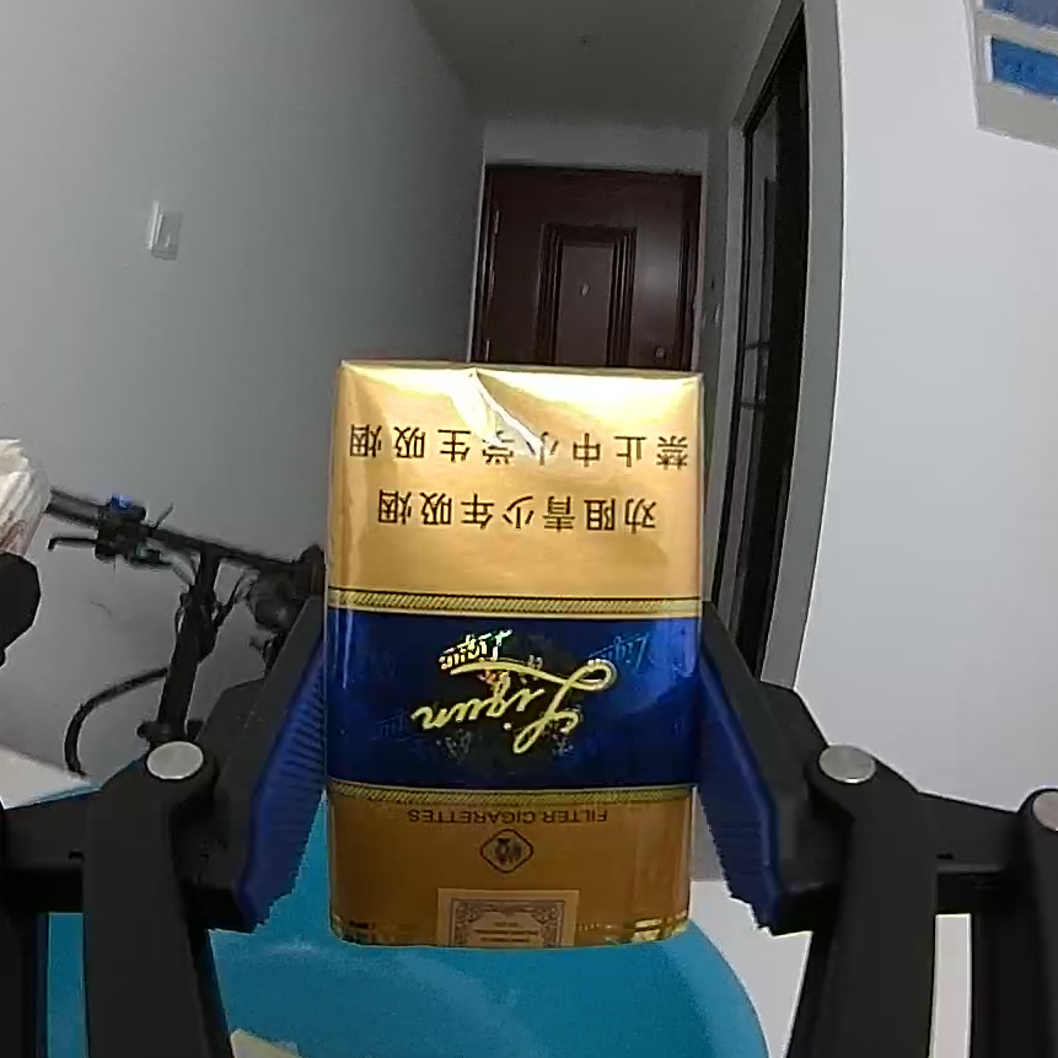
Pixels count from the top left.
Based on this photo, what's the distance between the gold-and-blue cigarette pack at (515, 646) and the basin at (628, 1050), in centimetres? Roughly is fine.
27 centimetres

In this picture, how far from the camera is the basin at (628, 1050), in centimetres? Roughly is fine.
23 centimetres

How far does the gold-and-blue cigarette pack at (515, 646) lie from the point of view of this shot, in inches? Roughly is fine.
4 inches

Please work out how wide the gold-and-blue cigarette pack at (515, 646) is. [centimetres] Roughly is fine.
5 centimetres

